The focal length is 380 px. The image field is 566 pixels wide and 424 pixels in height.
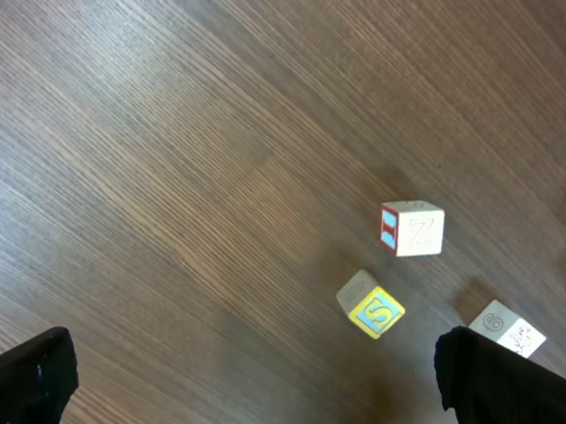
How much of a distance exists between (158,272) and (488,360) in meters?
0.225

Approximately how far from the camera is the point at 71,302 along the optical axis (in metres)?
0.260

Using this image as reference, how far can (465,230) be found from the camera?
287 mm

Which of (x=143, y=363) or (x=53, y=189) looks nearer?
(x=53, y=189)

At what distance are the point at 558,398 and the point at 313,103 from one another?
0.215m

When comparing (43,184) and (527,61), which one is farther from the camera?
(527,61)

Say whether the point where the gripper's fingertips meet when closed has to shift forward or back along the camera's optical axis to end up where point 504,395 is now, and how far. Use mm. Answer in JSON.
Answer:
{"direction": "back", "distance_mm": 19}

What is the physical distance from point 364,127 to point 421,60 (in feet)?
0.183

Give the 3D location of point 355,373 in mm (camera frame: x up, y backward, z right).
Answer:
(-128, -304, 57)

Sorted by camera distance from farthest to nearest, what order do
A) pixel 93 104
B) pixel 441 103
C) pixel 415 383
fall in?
pixel 415 383
pixel 441 103
pixel 93 104

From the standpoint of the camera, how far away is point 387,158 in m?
0.266

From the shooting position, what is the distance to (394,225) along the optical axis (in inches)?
9.93

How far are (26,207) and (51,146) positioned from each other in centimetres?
4.5

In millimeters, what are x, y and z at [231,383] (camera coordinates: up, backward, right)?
(-132, -292, -40)

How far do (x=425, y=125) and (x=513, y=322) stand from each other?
0.153 metres

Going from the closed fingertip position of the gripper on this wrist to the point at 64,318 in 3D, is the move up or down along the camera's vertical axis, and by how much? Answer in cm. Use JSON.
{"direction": "down", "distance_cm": 4.2}

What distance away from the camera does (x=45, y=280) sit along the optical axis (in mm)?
254

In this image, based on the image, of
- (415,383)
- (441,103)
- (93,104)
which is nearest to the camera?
(93,104)

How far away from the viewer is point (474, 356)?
0.086 m

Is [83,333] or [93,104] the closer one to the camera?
[93,104]

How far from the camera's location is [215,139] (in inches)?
9.76

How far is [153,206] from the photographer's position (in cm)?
25.3

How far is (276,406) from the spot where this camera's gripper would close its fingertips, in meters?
0.240

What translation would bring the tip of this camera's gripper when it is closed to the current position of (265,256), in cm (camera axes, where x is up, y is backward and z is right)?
(0.3, -17.6, -0.6)

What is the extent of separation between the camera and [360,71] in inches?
9.85

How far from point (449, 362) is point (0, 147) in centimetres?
26.9

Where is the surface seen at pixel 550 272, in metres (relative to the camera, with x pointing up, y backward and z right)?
(-0.047, -0.305, 0.207)
